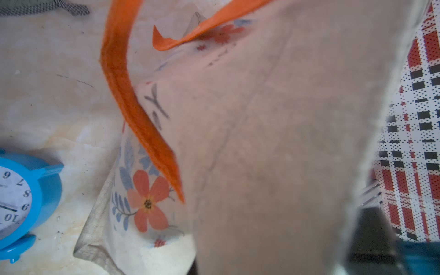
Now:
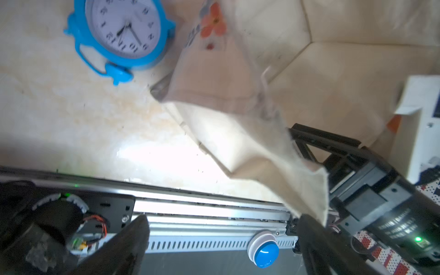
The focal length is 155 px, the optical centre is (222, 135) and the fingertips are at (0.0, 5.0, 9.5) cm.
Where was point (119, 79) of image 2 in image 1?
[17, 253]
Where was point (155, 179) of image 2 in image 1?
out of view
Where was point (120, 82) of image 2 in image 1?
[22, 253]
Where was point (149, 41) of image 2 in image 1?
[28, 199]
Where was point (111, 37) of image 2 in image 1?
out of view
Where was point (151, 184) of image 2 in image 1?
out of view
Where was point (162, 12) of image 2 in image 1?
[19, 169]
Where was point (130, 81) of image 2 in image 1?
[33, 243]
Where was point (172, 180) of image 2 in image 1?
out of view
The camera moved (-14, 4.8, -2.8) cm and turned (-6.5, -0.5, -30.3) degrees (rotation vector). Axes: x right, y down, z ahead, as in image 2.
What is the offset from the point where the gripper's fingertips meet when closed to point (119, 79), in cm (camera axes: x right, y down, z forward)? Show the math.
In image 1: (17, 253)
Lens distortion: small
Without the rotation = (17, 253) rotated by (6.5, 0.5, 30.3) degrees = (2, 117)
Disparity in x = 2 - 119 = -117 px
Pixels from centre = 2 - 222 = -220 px
Depth = (focal length * move right - pixels from centre * move ahead) / disparity = (155 * (-14) - (-220) * (-2.8)) / (-117) = (-2170 - 616) / (-117) = -2786 / (-117) = 23.8 cm
Right of the camera: about -15.9 cm
Down from the camera: about -8.2 cm
From the fingertips = (right, down, depth) - fingertips = (-15.9, -8.2, 23.8) - (0.0, 5.0, 9.5) = (-15.9, -13.2, 14.3) cm
Between the fingers? no
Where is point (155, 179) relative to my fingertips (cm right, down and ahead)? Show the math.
In image 1: out of view, so can't triangulate
Estimated depth: about 30.0 cm
Right of the camera: about -13.0 cm
Down from the camera: about 8.0 cm
From the fingertips = (right, down, depth) - fingertips = (-13.0, 8.0, 30.0) - (0.0, 5.0, 9.5) = (-13.0, 3.0, 20.5) cm
Between the fingers? no
